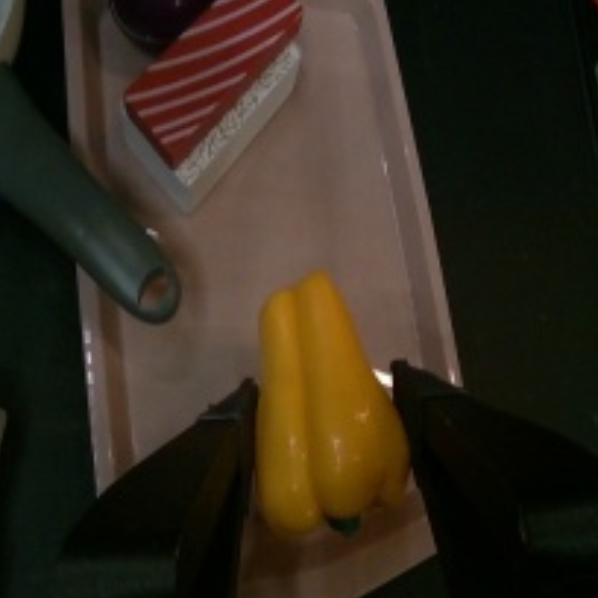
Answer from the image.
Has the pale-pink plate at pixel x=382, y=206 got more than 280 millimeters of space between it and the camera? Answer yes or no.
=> No
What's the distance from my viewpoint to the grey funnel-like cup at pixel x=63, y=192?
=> 158 millimeters
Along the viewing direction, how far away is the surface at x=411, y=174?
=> 214 millimeters
